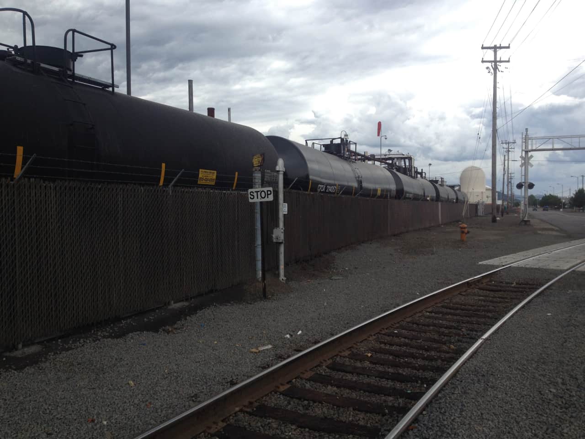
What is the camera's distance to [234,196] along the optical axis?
35.0 ft

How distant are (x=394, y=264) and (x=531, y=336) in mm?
8863

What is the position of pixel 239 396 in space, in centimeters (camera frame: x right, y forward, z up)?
(-51, 458, -172)

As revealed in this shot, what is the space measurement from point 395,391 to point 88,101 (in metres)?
6.25

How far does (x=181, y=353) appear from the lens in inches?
250

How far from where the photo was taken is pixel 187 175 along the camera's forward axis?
30.5ft

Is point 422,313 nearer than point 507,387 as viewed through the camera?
No

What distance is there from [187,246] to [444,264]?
32.4 feet

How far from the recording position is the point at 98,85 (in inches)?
322

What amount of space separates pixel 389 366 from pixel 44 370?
4123mm

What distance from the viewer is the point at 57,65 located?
7.57m

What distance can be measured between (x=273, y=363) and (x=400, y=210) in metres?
21.1

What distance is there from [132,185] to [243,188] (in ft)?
11.8

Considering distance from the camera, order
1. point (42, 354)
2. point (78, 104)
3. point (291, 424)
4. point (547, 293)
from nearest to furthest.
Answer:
point (291, 424)
point (42, 354)
point (78, 104)
point (547, 293)

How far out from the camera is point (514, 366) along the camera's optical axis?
5.66 metres

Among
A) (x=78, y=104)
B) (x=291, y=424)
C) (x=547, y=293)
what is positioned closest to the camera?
(x=291, y=424)

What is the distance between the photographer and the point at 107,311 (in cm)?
743

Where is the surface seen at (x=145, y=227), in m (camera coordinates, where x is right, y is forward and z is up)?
(-2.62, 8.39, -0.14)

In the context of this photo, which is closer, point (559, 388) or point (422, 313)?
point (559, 388)

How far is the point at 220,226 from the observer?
1028cm

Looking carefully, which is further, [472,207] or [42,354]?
[472,207]

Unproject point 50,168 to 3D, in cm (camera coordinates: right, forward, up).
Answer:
(-349, 680, 74)

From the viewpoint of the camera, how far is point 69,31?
25.0 feet
